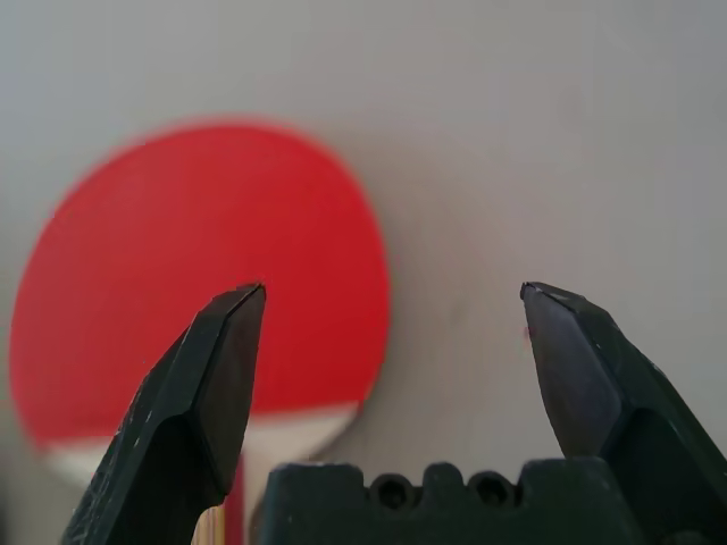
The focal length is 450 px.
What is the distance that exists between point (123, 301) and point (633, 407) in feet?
0.583

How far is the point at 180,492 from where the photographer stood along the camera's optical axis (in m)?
0.073

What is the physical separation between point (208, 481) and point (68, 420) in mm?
111

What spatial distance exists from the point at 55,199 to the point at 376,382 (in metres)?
0.189

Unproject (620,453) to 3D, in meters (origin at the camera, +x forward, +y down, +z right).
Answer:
(0.080, 0.033, 0.047)

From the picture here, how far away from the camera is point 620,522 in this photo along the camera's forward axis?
54 millimetres

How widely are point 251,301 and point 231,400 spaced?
0.088ft

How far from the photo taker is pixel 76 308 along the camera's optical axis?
0.178 meters

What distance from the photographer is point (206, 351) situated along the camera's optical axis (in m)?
0.084

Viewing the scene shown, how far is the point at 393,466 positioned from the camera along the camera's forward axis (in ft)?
0.546

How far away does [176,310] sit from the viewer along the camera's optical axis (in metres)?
0.181

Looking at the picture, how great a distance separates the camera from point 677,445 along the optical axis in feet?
0.227

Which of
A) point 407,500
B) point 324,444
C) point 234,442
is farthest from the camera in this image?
point 324,444

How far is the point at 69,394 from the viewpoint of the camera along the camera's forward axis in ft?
0.536

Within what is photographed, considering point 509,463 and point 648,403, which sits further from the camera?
point 509,463

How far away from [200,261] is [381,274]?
3.04 inches

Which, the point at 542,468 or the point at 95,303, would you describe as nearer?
the point at 542,468

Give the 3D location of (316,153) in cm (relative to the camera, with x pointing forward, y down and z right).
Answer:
(21.4, -5.7, -2.0)

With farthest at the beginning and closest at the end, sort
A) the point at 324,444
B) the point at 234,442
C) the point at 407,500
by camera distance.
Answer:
the point at 324,444 > the point at 234,442 > the point at 407,500

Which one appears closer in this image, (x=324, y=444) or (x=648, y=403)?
(x=648, y=403)

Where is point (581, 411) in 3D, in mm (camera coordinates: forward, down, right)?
(89, 28, 45)

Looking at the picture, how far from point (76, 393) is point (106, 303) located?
0.118ft

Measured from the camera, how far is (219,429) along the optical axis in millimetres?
82
